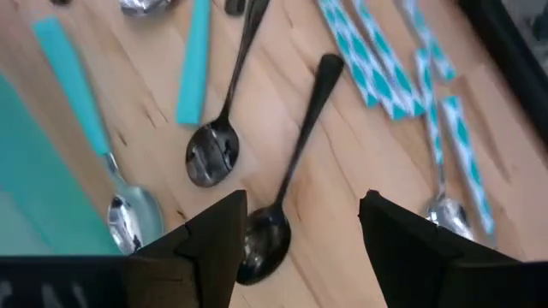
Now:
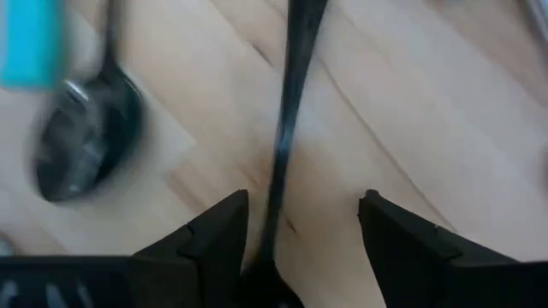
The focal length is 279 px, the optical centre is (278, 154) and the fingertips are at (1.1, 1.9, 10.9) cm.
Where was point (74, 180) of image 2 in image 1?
[212, 177]
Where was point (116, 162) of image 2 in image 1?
[231, 169]
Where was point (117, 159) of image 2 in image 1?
[231, 168]
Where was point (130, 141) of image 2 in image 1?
[233, 160]
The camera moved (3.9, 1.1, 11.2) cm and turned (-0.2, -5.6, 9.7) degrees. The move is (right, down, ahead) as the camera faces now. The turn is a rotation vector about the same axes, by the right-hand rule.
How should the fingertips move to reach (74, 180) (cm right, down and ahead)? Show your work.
Match in image 1: (212, 177)
Lens distortion: small
Corrected for the turn = (212, 177) rotated by (0.2, 5.6, -9.7) degrees = (245, 184)
Shift in x = 245 − 74 = 171 px
Pixels from centre = 245 − 278 = -33 px
Depth = (focal length × move right − pixels from centre × move ahead) ÷ shift = (279 × 3.9 − (-33) × 11.2) ÷ 171 = (1088.1 − (-369.6)) ÷ 171 = 1457.7 ÷ 171 = 8.5 cm
Right of the camera = (x − centre x) × depth ÷ focal length = (74 − 278) × 8.5 ÷ 279 = -6.2 cm
Down from the camera = (y − centre y) × depth ÷ focal length = (180 − 154) × 8.5 ÷ 279 = 0.8 cm
From the fingertips = (right, down, depth) − fingertips = (-6.2, 0.8, 8.5) − (1.1, 1.9, 10.9) = (-7.3, -1.1, -2.4) cm
Would the fingertips close on that exact spot? no
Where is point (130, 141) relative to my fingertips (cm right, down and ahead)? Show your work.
Match in image 1: (233, 160)
Lens distortion: small
Corrected for the turn = (233, 160) rotated by (0.2, 5.6, -9.7) degrees = (262, 164)
Shift in x = 262 − 130 = 132 px
Pixels from centre = 262 − 278 = -16 px
Depth = (focal length × move right − pixels from centre × move ahead) ÷ shift = (279 × 3.9 − (-16) × 11.2) ÷ 132 = (1088.1 − (-179.2)) ÷ 132 = 1267.3 ÷ 132 = 9.6 cm
Right of the camera = (x − centre x) × depth ÷ focal length = (130 − 278) × 9.6 ÷ 279 = -5.1 cm
Down from the camera = (y − centre y) × depth ÷ focal length = (141 − 154) × 9.6 ÷ 279 = -0.4 cm
From the fingertips = (right, down, depth) − fingertips = (-5.1, -0.4, 9.6) − (1.1, 1.9, 10.9) = (-6.2, -2.3, -1.3) cm
Would the fingertips close on that exact spot? no
